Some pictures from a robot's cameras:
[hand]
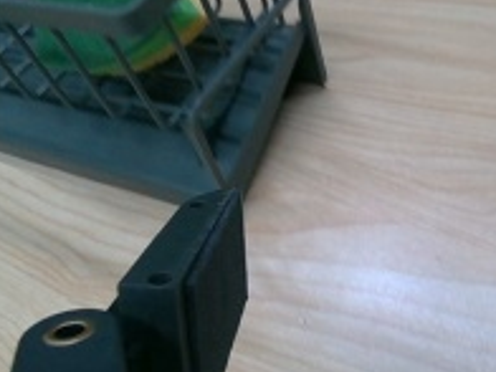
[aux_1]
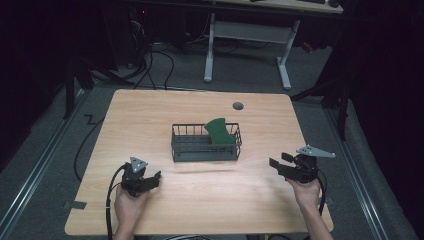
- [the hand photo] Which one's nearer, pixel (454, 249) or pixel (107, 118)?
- pixel (454, 249)
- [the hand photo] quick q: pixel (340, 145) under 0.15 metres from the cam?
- no
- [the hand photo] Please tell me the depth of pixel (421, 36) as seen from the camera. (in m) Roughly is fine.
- 0.29 metres
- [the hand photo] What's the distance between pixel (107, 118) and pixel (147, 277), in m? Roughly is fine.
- 0.22 metres
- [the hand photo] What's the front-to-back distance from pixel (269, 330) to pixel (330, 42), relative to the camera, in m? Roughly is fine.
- 0.10 metres
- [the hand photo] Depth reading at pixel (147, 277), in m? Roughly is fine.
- 0.08 metres
